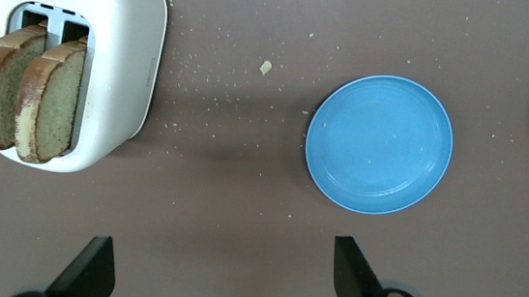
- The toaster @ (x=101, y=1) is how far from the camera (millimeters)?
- 350 millimeters, roughly.
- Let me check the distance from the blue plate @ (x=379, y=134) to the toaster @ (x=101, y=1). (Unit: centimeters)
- Estimated: 39.0 centimeters.
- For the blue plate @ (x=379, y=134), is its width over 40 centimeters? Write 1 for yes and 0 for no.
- 0
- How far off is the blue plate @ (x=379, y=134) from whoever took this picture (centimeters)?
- Estimated at 52.1 centimeters.
